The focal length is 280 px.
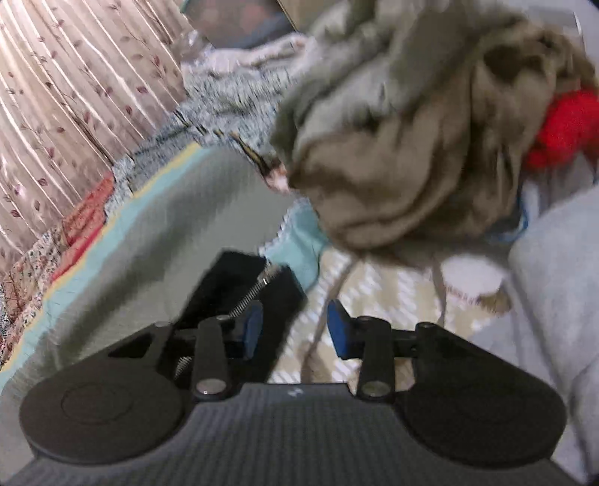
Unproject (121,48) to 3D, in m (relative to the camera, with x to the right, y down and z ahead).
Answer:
(-0.685, -0.752, 0.735)

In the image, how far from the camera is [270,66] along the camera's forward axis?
17.74 inches

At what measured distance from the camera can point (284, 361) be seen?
172 mm

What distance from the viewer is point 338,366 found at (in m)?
0.152

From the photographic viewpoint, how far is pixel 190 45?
0.844 meters

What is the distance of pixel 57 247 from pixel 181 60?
82.0 cm

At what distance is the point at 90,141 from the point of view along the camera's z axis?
849 millimetres

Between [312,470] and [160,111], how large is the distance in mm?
1224

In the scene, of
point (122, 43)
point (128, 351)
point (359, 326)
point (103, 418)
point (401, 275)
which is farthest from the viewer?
point (122, 43)

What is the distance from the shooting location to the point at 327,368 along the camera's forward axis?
0.508ft

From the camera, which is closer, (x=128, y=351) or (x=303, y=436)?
(x=303, y=436)

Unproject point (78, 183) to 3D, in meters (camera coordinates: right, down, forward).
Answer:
(-0.909, -0.238, 0.886)

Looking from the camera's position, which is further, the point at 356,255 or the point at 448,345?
the point at 356,255

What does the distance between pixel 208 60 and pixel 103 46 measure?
506 mm

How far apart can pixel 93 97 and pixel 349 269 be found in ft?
3.841

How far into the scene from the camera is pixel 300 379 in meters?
0.157

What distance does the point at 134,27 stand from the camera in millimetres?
714
